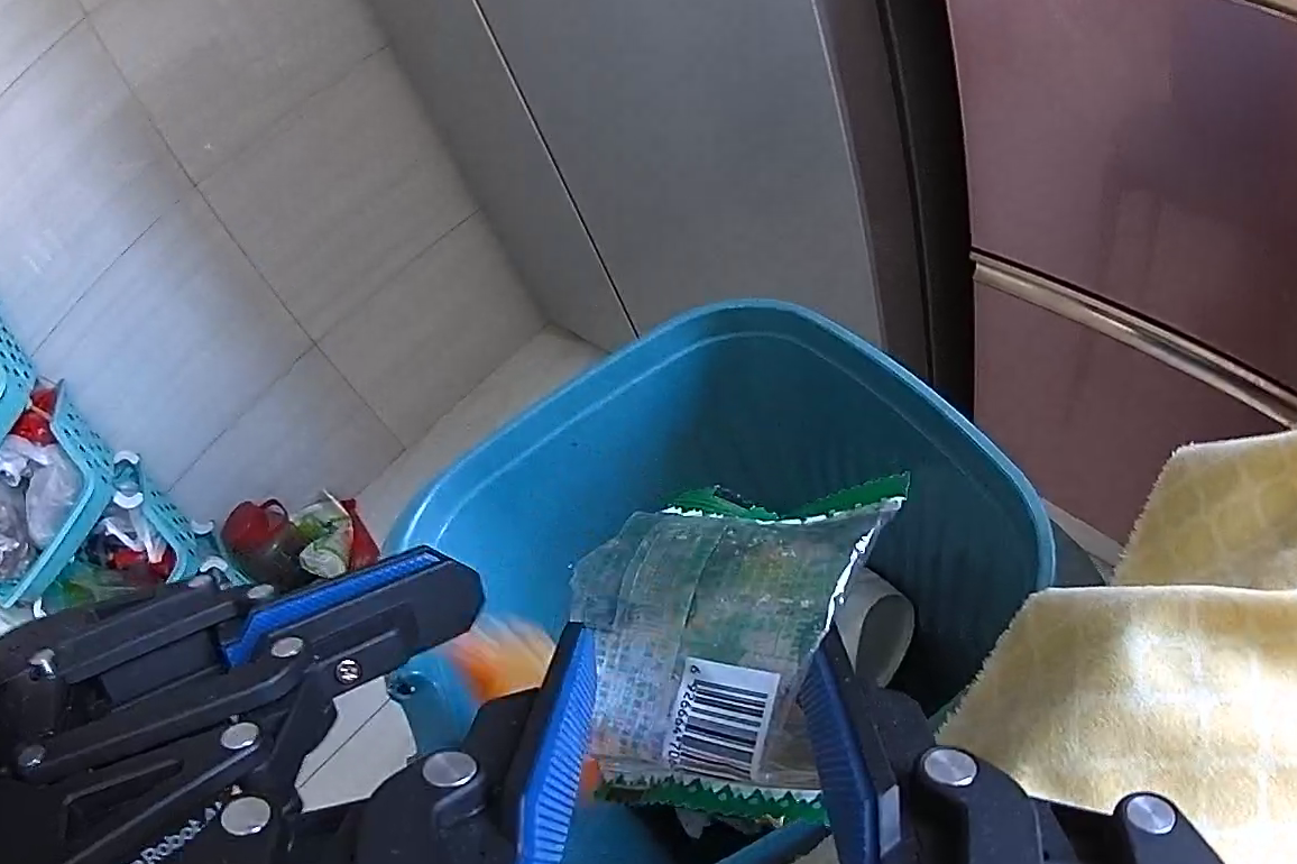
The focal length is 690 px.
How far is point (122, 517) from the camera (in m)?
0.851
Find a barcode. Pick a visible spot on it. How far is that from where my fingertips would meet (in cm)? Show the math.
Where the fingertips would meet: at (697, 662), depth ≈ 12.9 cm
Barcode: at (720, 710), depth ≈ 11.2 cm
Forward = object depth − fingertip depth = 11.2 − 12.9 = -1.7 cm
Right of the fingertips ≈ 0.4 cm
Down from the fingertips ≈ 0.4 cm
Distance = √(forward² + right² + down²) = √((-1.7)² + 0.4² + 0.4²) = 1.8 cm
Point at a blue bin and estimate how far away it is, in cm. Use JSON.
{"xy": [764, 401], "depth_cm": 28.6}
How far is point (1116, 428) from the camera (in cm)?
58.3
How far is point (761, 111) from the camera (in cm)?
52.4
